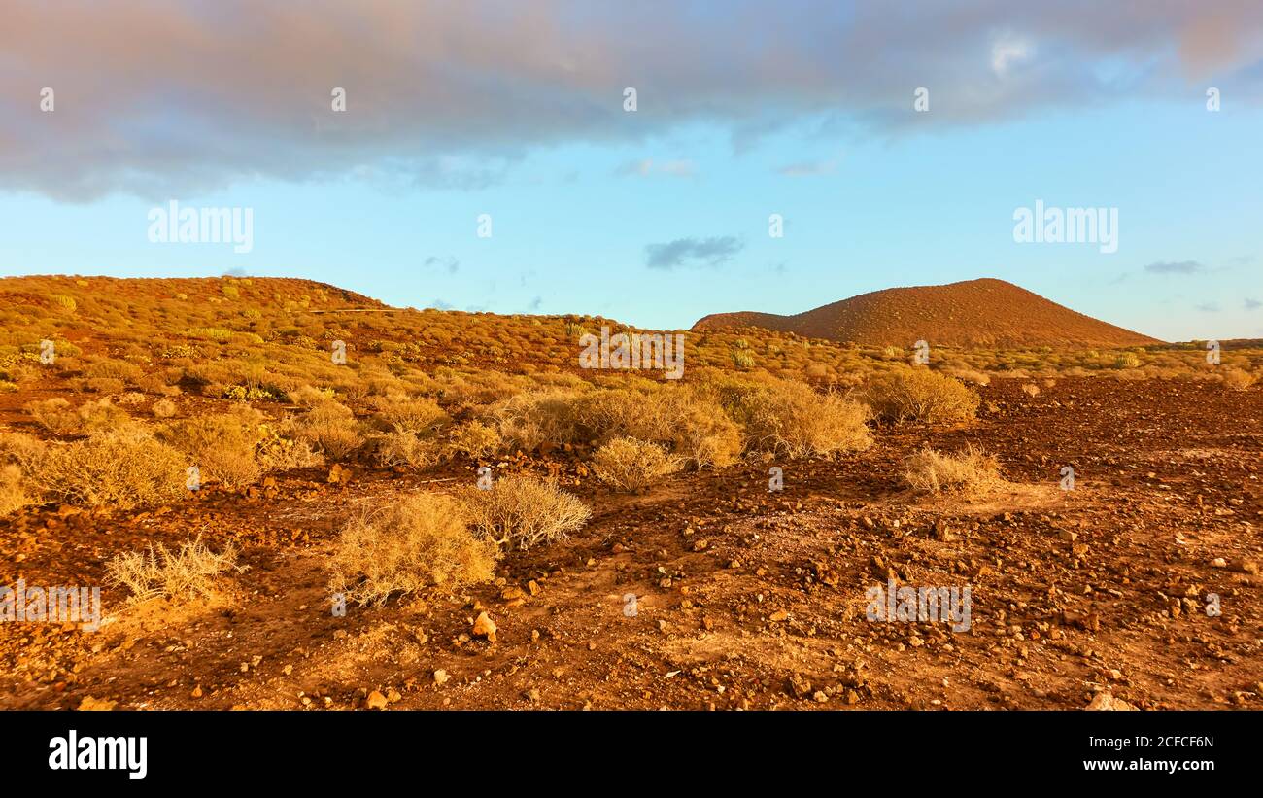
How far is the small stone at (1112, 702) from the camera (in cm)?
317.6
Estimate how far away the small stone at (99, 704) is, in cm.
351.4
